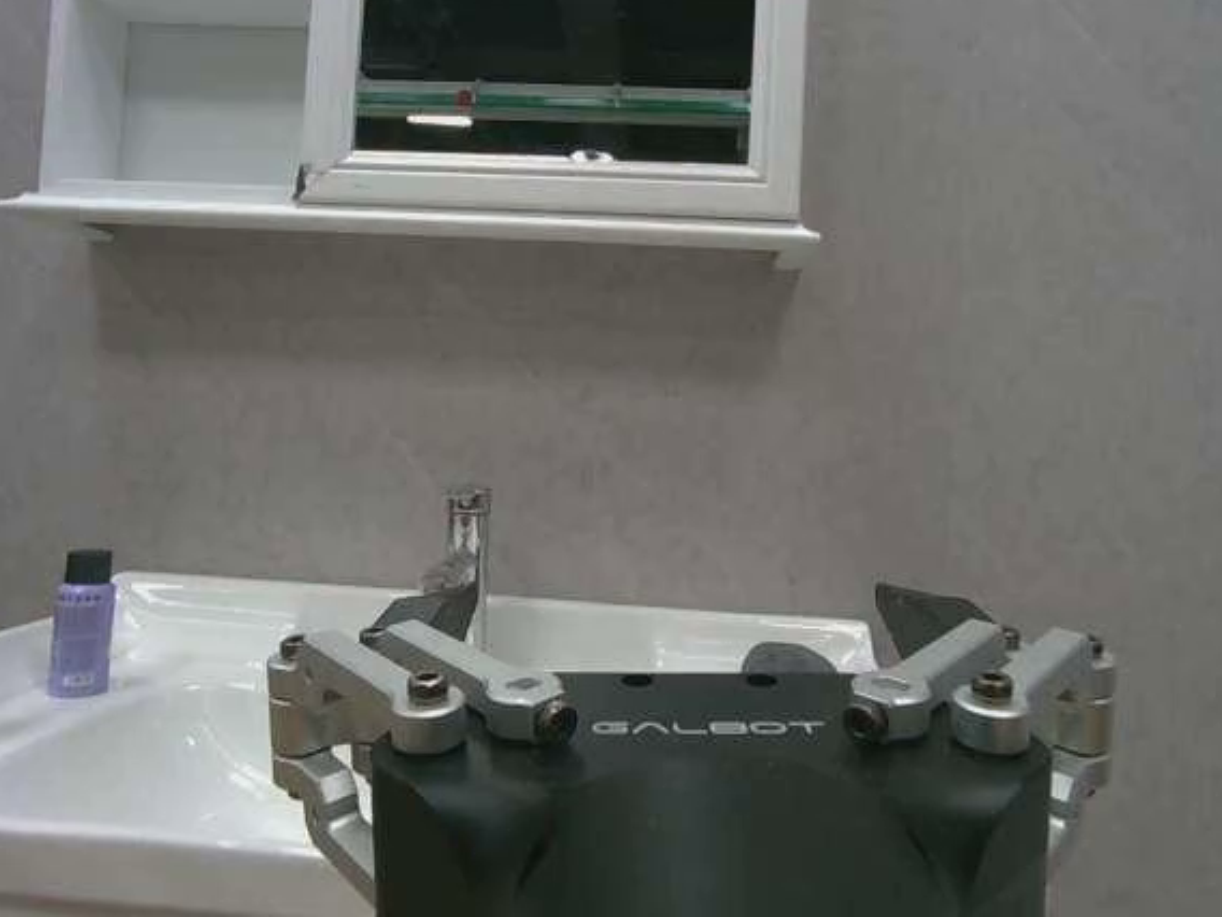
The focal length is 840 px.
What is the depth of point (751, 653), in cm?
77.9
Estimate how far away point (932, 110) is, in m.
0.875
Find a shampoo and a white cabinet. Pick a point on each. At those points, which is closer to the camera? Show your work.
Shampoo: at (84, 625), depth ~ 70.7 cm
White cabinet: at (196, 91), depth ~ 92.3 cm
Comparison: 70.7 < 92.3
Closer to the camera: shampoo
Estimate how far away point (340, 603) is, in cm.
87.5
